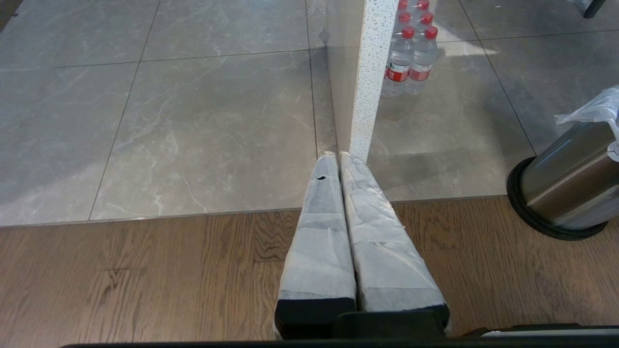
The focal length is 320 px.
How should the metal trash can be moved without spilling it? keep it upright
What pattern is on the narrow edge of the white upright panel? small speckles
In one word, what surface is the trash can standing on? floor
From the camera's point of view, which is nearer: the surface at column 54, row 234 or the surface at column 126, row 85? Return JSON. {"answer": "surface at column 54, row 234"}
